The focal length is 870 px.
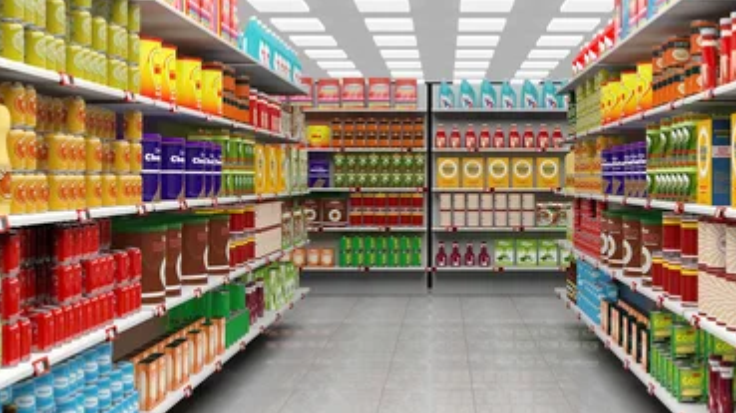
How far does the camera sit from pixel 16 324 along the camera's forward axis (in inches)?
119

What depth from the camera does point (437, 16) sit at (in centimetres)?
1287

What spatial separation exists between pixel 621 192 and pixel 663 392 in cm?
150

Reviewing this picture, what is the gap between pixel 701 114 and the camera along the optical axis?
4279 mm

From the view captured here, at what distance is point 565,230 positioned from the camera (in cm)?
1009

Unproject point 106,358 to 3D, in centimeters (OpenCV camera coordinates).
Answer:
(-111, 65, 387)

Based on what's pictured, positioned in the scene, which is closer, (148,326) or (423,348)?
(148,326)

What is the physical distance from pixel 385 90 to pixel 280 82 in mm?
2866

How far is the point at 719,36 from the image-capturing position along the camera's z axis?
3.84 m

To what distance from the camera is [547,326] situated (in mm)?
8082

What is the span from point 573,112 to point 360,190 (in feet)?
10.6

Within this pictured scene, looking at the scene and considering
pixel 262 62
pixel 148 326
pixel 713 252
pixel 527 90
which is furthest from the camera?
pixel 527 90

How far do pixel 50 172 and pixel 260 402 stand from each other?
8.38 feet

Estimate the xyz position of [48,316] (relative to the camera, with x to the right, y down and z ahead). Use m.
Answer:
(-1.13, 0.39, 3.25)

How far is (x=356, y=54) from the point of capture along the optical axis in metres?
16.7

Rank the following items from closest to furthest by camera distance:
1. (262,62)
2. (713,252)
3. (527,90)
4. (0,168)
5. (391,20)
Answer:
(0,168), (713,252), (262,62), (527,90), (391,20)

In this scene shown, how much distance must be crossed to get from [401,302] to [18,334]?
6877 mm

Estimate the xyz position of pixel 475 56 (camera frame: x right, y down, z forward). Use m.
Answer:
(2.12, -2.95, 17.04)

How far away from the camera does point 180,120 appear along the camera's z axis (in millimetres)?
5576

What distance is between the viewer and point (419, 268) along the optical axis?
10322 millimetres

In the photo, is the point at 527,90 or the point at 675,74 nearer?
the point at 675,74

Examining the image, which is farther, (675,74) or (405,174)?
(405,174)

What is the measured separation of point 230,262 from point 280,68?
2339 millimetres
